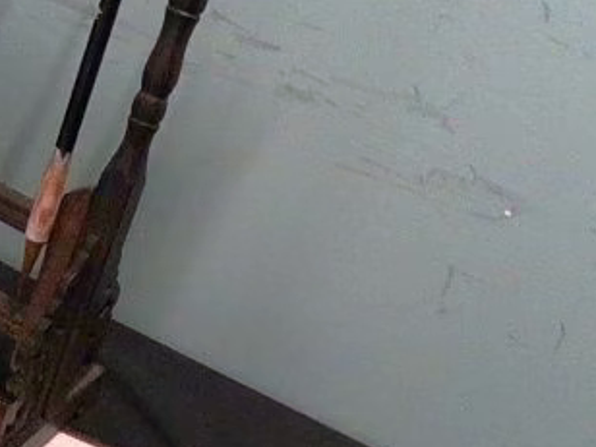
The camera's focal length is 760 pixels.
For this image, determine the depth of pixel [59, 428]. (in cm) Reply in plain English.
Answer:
Close to 32.7 cm.
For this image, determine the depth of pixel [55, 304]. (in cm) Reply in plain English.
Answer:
Close to 27.3 cm.
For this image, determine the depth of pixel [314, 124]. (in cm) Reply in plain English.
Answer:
Close to 39.2 cm.
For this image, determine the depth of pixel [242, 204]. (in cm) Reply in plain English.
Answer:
Close to 40.8 cm.
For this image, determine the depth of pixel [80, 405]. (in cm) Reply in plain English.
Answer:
Close to 34.0 cm.
